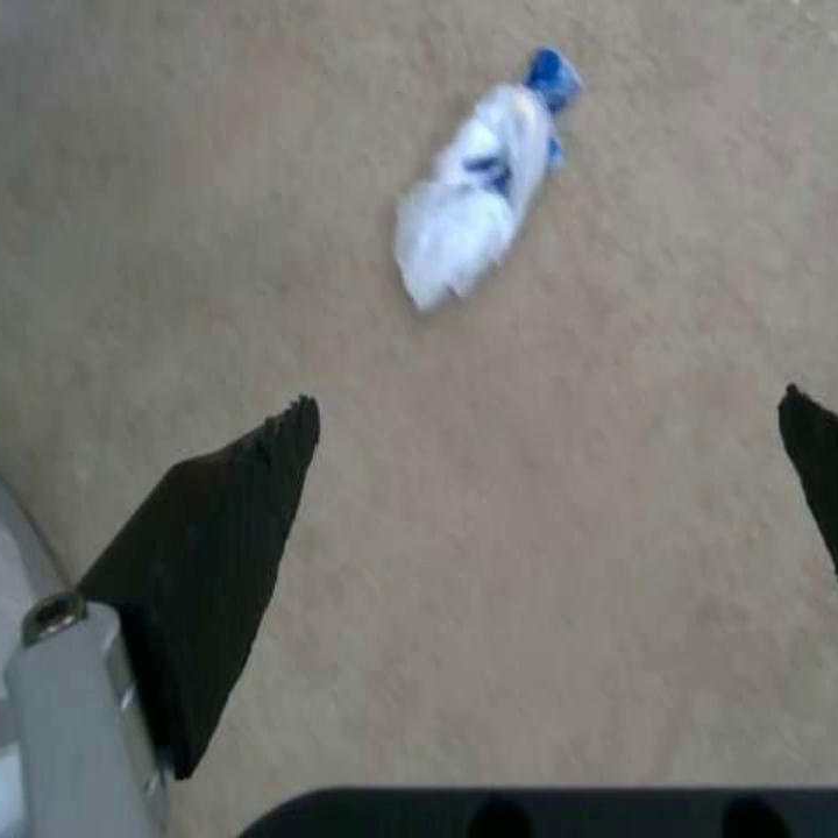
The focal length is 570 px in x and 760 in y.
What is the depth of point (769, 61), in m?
0.49
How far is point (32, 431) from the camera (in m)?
0.36
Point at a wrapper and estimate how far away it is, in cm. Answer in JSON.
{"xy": [476, 197], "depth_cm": 39.3}
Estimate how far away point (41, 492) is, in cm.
35.7
